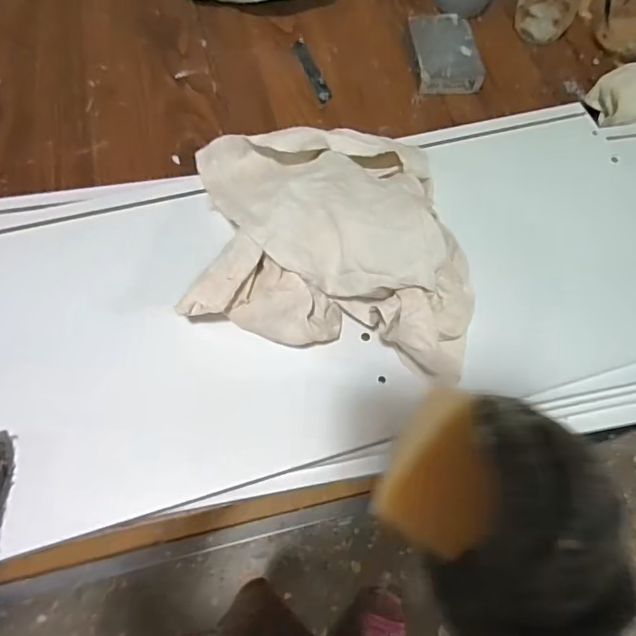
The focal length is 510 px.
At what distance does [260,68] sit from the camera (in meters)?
0.547

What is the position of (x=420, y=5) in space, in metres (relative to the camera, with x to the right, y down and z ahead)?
(0.125, -0.380, 0.607)

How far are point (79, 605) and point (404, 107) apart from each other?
1105 mm

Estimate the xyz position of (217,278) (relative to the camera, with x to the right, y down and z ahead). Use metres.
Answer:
(-0.064, -0.026, 0.326)

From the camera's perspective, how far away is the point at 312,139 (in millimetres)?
375

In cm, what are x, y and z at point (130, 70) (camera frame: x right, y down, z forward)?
(-19.9, -26.3, 53.7)

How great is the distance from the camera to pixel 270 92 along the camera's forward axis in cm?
53.3

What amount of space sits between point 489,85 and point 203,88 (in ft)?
1.006

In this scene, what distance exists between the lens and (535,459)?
224 millimetres

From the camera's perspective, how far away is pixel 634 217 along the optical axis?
1.360 feet

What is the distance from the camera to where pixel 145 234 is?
0.378 meters

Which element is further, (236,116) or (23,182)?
(236,116)

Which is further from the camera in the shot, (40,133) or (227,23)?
(227,23)

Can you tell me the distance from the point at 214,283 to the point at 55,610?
1.047 metres

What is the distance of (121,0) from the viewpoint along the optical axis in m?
0.587

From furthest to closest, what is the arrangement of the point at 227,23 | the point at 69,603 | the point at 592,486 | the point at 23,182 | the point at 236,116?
1. the point at 69,603
2. the point at 227,23
3. the point at 236,116
4. the point at 23,182
5. the point at 592,486

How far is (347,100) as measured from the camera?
0.534 meters

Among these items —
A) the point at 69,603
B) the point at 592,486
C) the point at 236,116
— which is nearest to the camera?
the point at 592,486

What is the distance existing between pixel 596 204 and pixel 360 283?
25.9 cm

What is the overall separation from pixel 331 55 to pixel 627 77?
0.307 meters

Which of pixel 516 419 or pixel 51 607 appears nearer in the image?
pixel 516 419

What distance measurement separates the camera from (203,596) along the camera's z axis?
109.7 cm

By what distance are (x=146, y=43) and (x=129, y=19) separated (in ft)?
0.155
